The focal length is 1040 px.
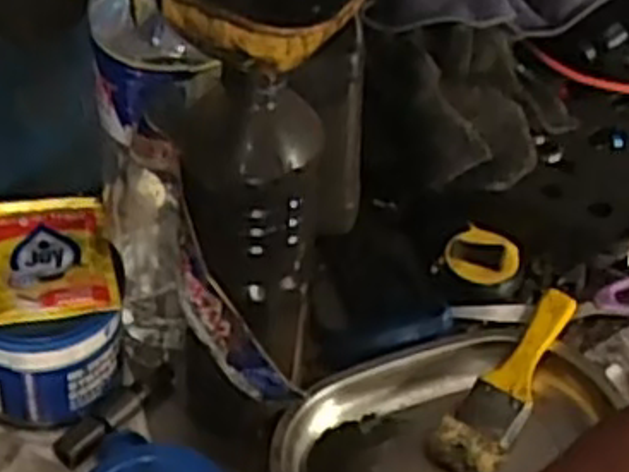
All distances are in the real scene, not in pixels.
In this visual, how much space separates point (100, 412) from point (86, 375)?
33 millimetres

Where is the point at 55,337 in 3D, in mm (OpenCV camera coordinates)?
(-149, 58, 593)

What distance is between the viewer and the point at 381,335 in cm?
69.3

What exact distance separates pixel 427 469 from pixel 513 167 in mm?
228

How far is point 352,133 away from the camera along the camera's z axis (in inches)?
28.23

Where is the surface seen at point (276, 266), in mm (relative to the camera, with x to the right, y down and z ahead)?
(-21, 17, 561)

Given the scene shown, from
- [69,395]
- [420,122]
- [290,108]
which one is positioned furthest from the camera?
[420,122]

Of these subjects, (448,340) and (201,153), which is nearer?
(201,153)

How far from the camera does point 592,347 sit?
72.8 centimetres

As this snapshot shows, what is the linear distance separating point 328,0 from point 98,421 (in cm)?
30.3

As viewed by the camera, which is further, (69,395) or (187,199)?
(69,395)

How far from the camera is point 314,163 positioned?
526 millimetres

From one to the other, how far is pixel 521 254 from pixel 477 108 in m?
0.110

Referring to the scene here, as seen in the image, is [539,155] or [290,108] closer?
[290,108]

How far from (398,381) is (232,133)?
24.0cm

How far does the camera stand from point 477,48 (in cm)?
79.4

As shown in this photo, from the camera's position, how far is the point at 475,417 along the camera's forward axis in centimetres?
65.3

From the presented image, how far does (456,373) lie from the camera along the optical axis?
0.688 metres

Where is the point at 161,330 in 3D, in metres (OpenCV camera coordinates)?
(-0.102, 0.063, 0.690)

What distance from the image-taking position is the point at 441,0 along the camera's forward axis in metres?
0.774

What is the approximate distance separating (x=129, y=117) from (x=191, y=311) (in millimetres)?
110

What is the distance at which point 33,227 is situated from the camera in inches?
25.46

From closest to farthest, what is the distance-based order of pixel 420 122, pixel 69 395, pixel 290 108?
pixel 290 108 < pixel 69 395 < pixel 420 122
